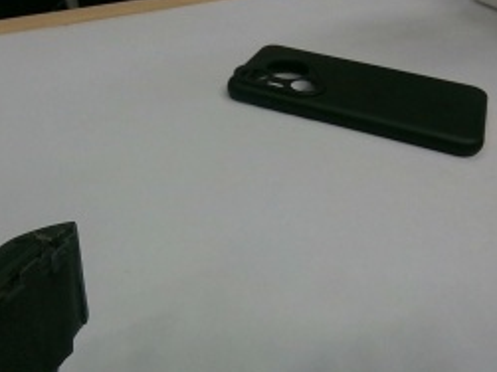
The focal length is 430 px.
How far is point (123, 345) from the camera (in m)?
0.161
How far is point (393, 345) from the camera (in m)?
0.164
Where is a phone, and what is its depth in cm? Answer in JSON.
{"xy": [361, 95], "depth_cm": 27.8}
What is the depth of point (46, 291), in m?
0.075
